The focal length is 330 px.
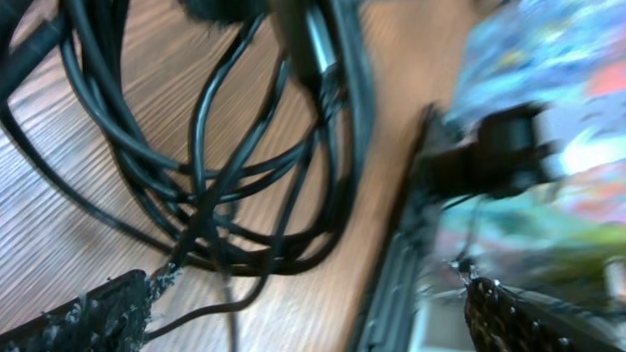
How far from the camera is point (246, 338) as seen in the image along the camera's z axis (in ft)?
0.854

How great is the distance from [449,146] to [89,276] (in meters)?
0.467

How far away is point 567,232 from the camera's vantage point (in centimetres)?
116.3

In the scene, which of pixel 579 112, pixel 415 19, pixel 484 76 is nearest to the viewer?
pixel 579 112

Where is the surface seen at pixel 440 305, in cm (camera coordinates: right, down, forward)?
(55.7, 56.6, 140.8)

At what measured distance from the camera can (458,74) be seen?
65.0 centimetres

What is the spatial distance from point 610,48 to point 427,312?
1.103m

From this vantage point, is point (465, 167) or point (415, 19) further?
point (415, 19)

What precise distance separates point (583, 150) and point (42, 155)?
431mm

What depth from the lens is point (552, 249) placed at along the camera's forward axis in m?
1.250

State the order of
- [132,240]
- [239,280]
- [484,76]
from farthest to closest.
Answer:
[484,76], [239,280], [132,240]

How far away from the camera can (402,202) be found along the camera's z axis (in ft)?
1.327

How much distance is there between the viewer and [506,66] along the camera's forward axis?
84.0 cm

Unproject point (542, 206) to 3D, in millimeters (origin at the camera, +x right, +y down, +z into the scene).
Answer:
(806, 108, 1129)

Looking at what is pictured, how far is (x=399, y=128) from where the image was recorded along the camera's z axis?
471 millimetres

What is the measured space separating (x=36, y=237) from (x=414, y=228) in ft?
1.150

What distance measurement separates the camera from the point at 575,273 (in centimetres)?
123.2

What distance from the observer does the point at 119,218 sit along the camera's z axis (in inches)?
8.86

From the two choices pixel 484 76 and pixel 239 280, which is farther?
pixel 484 76

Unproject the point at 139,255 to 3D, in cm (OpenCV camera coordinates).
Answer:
(-12.3, 5.6, 22.8)

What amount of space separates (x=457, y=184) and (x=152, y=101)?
337 mm

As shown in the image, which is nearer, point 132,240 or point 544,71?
point 132,240

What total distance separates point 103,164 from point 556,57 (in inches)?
37.81
